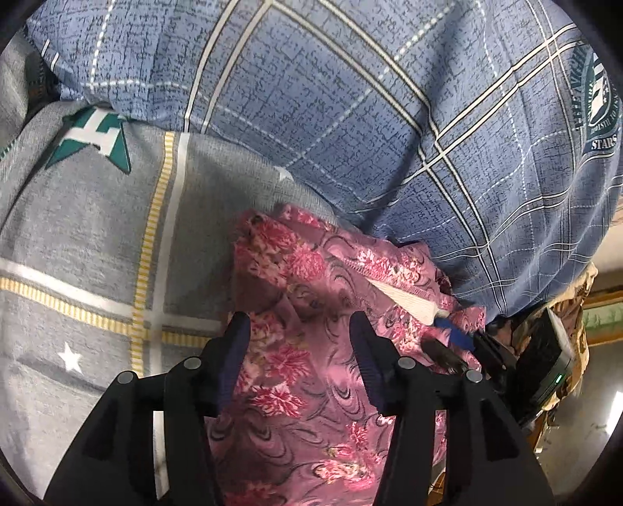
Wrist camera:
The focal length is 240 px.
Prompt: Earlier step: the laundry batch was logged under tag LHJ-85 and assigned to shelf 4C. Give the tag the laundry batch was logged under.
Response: LHJ-85

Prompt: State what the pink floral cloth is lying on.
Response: The pink floral cloth is lying on a grey sheet with white and yellow stripes.

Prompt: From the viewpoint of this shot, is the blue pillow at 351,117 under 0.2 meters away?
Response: Yes.

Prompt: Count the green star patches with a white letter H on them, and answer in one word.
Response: One

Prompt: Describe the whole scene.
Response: A pink floral cloth lies on a grey sheet with white and yellow stripes, and a large blue patterned pillow is behind it. Two black gripper fingers reach in from the bottom of the view. On the right is another black device with a small green light.

